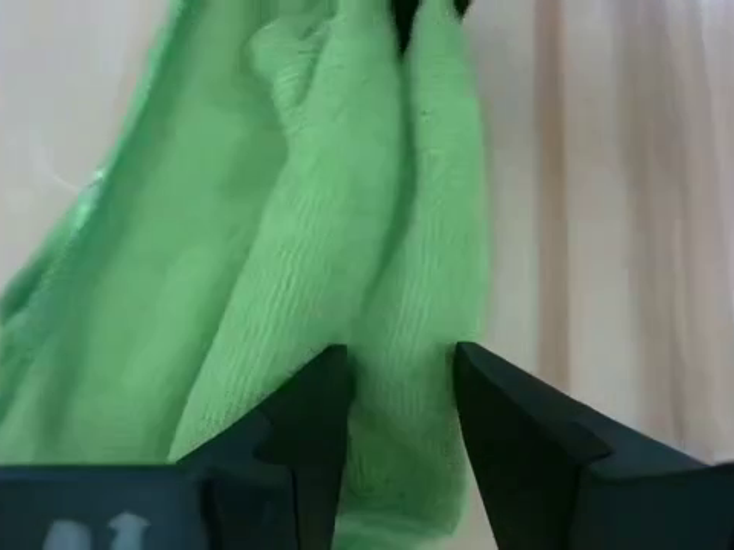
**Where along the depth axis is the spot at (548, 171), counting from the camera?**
Approximately 150 mm.

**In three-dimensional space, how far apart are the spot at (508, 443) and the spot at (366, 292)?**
Approximately 47 mm.

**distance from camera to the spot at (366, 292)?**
Approximately 112 mm.

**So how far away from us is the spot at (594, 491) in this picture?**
Approximately 55 mm.

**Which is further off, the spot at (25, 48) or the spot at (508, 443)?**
The spot at (25, 48).

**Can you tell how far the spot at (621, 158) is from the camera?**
Approximately 152 mm.

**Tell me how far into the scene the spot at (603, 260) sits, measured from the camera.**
Approximately 143 mm.

